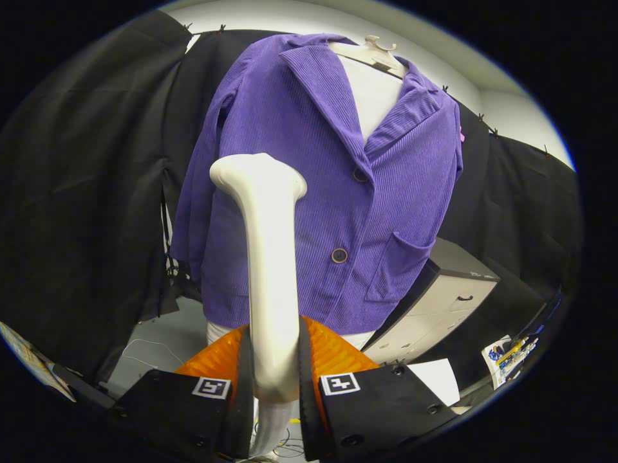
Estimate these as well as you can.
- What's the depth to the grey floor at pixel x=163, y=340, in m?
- About 0.869 m
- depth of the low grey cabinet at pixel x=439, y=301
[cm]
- About 47.0 cm
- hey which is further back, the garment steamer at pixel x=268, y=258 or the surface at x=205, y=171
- The surface at x=205, y=171
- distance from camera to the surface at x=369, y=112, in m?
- About 0.264 m
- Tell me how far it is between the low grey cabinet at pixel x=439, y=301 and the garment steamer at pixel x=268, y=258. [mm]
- About 558 mm
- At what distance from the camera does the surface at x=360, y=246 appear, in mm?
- About 304 mm
